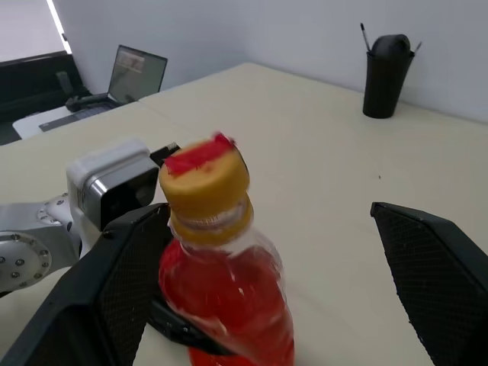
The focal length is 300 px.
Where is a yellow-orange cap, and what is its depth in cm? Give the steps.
Position in the image: (210, 188)
Edges: (166, 197), (248, 174)
Size in the image = sqrt((248 - 166)**2 + (197 - 174)**2) = 85 px
Physical size ~ 2.8 cm
Depth = focal length * physical size / size in the image = 300 * 2.8 / 85 = 9.9 cm
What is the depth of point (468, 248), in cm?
6.9
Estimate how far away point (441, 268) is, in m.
0.070
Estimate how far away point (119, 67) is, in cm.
97.1
